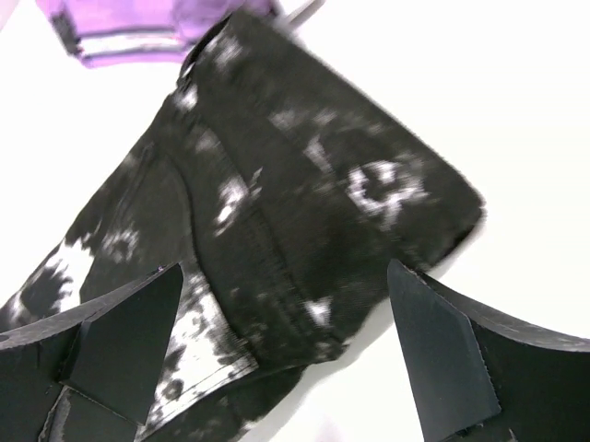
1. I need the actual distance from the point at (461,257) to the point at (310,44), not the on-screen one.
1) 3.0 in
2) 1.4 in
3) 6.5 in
3
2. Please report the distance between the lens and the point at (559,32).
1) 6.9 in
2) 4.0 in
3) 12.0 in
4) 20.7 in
1
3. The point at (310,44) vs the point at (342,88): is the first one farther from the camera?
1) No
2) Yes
2
